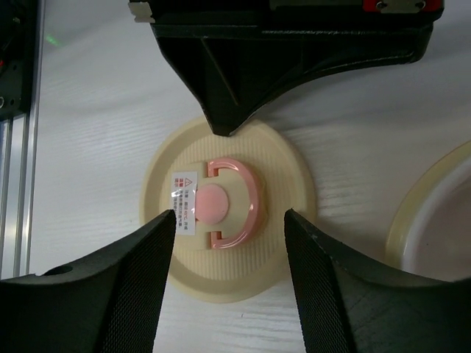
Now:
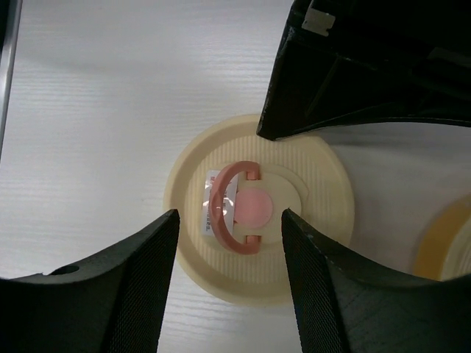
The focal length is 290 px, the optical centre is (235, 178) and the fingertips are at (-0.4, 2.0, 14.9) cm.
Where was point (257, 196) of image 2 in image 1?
[213, 192]
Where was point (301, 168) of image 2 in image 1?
[258, 159]
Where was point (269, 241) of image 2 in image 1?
[229, 236]
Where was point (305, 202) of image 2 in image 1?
[263, 193]
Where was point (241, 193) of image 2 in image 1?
[200, 191]
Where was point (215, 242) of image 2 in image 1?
[184, 241]
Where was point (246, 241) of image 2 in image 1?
[210, 238]
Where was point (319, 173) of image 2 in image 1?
[275, 162]
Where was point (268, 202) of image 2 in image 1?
[223, 197]
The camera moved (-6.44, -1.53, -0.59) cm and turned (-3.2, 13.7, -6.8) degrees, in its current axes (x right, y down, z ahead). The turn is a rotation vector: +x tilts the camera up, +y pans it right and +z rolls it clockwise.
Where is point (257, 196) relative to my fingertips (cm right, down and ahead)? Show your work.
Same point in image 1: (213, 192)
Lens distortion: small
Without the rotation = (213, 192) rotated by (3.2, -13.7, 6.8) degrees = (140, 169)
Shift in x = 140 − 257 = -117 px
Pixels from centre = 140 − 235 = -95 px
Depth = (focal length × move right − pixels from centre × move ahead) ÷ shift = (290 × (-6.44) − (-95) × (-0.59)) ÷ (-117) = (-1867.6 − 56.05) ÷ (-117) = -1923.65 ÷ (-117) = 16.4 cm
Right of the camera = (x − centre x) × depth ÷ focal length = (257 − 235) × 16.4 ÷ 290 = 1.2 cm
Down from the camera = (y − centre y) × depth ÷ focal length = (196 − 178) × 16.4 ÷ 290 = 1.0 cm
From the fingertips = (right, down, depth) − fingertips = (1.2, 1.0, 16.4) − (-0.4, 2.0, 14.9) = (1.6, -1.0, 1.5) cm
Would closing now pinch that exact spot? no
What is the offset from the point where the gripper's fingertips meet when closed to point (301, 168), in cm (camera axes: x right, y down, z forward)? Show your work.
Same point in image 1: (258, 159)
Lens distortion: small
Without the rotation = (258, 159) rotated by (3.2, -13.7, 6.8) degrees = (191, 141)
Shift in x = 191 − 301 = -110 px
Pixels from centre = 191 − 235 = -44 px
Depth = (focal length × move right − pixels from centre × move ahead) ÷ shift = (290 × (-6.44) − (-44) × (-0.59)) ÷ (-110) = (-1867.6 − 25.96) ÷ (-110) = -1893.56 ÷ (-110) = 17.2 cm
Right of the camera = (x − centre x) × depth ÷ focal length = (301 − 235) × 17.2 ÷ 290 = 3.9 cm
Down from the camera = (y − centre y) × depth ÷ focal length = (168 − 178) × 17.2 ÷ 290 = -0.6 cm
From the fingertips = (right, down, depth) − fingertips = (3.9, -0.6, 17.2) − (-0.4, 2.0, 14.9) = (4.3, -2.6, 2.3) cm
Would closing now pinch that exact spot? no
